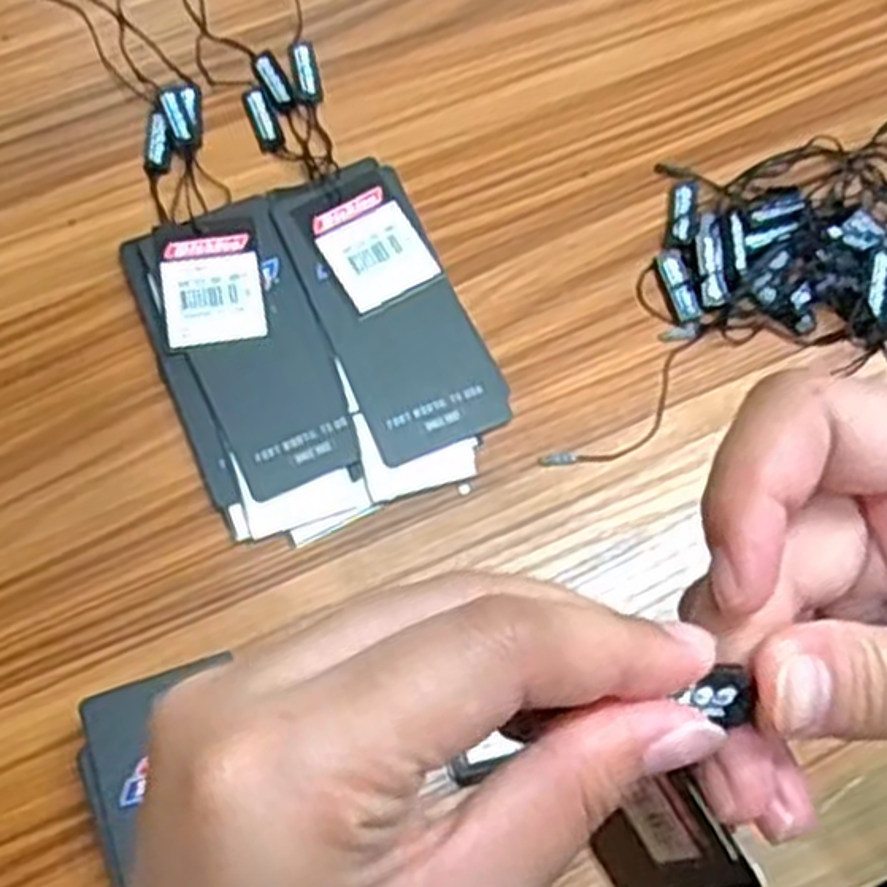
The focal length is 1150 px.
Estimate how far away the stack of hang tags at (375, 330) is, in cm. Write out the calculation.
Edges: (310, 182), (419, 490)
Actual span ≈ 11.7 cm
Apparent span = √((419 − 310)² + (490 − 182)²) = 327 px
Distance from the camera = focal length × actual span / apparent span = 1150 × 11.7 / 327 = 41.1 cm
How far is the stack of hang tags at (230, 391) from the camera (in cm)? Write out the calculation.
Edges: (189, 221), (312, 529)
Actual span ≈ 11.7 cm
Apparent span = √((312 − 189)² + (529 − 221)²) = 332 px
Distance from the camera = focal length × actual span / apparent span = 1150 × 11.7 / 332 = 40.5 cm
